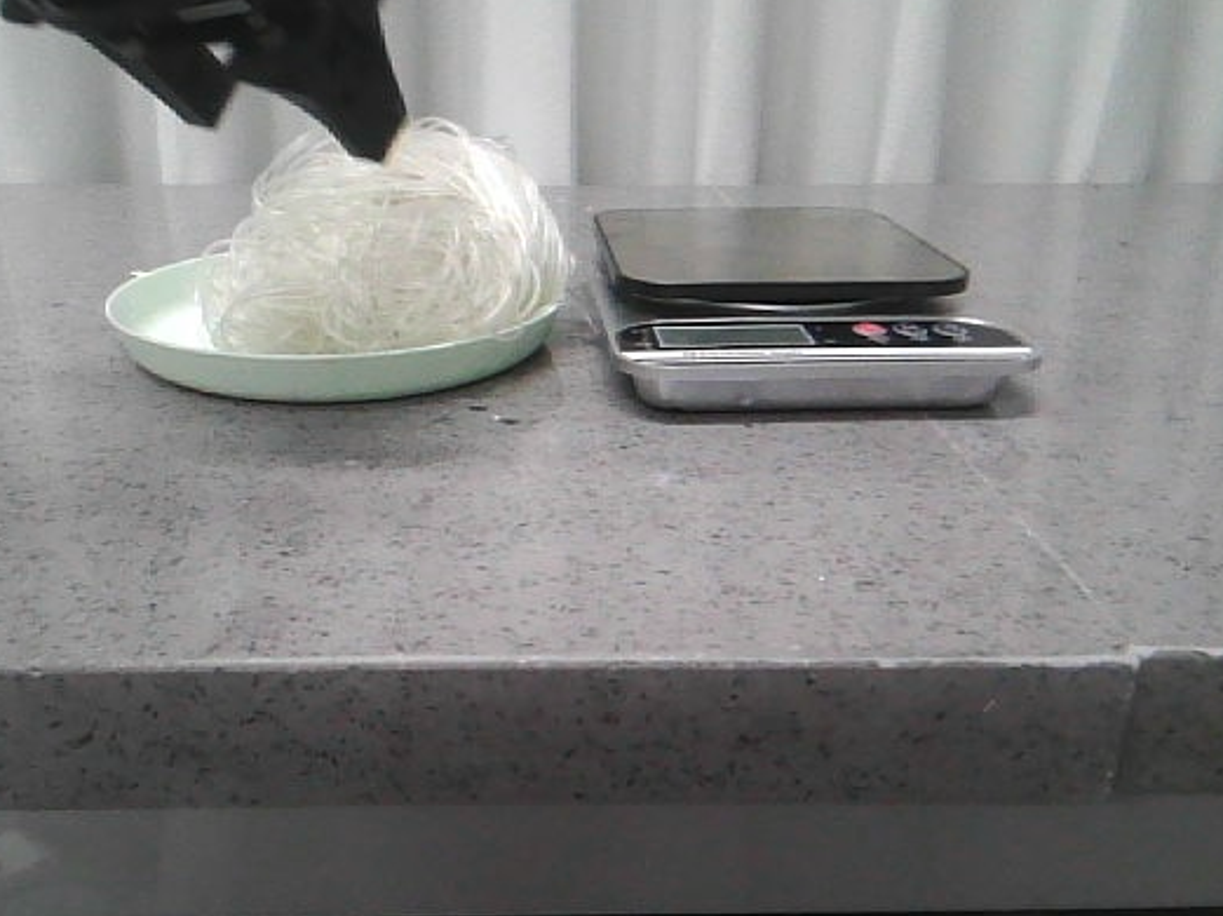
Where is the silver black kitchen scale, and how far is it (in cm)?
(787, 308), 43.2 cm
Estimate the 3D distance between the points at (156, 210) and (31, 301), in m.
0.128
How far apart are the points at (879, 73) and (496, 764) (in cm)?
73.7
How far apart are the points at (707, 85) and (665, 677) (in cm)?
66.3
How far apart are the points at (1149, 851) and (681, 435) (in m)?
0.183
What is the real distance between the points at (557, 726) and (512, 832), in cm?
4.9
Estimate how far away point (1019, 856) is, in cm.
30.5
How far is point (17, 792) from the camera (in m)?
0.271
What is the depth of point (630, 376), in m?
0.390
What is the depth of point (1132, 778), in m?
0.275
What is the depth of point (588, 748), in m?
0.268
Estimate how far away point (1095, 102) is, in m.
0.825
